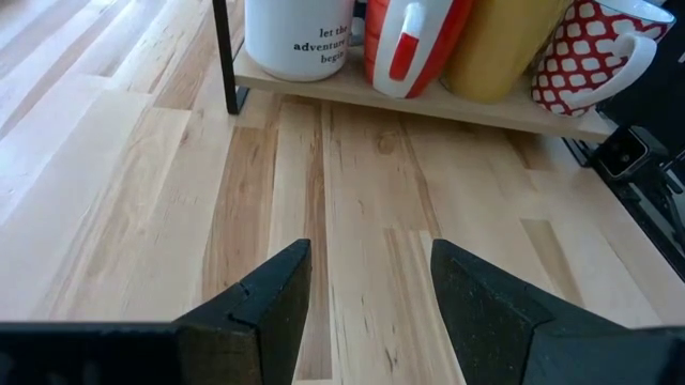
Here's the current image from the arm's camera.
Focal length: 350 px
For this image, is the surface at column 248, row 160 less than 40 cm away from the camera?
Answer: yes
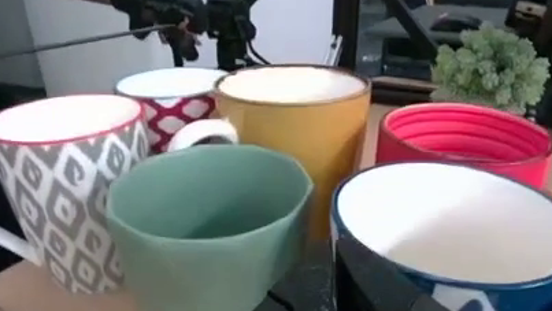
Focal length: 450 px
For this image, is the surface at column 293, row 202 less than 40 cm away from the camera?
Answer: yes
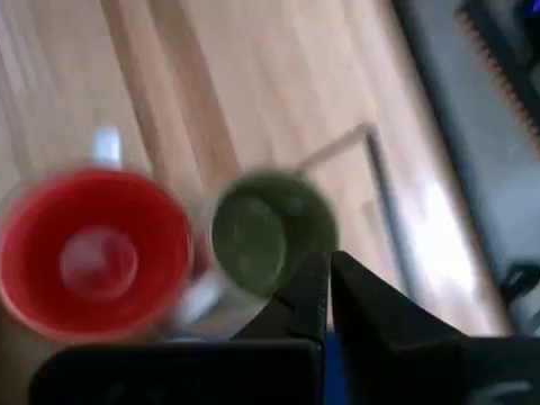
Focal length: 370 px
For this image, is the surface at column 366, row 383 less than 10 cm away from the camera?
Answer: yes
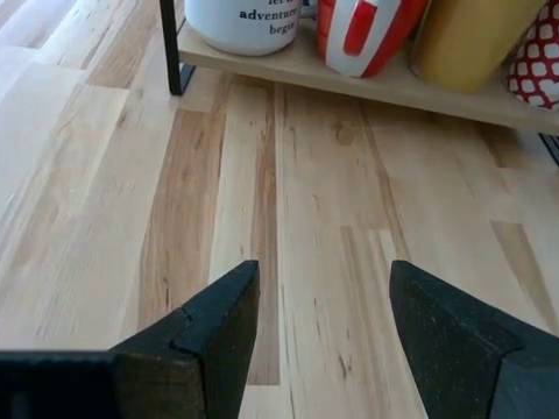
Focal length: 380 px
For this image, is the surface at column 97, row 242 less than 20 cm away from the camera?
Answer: no
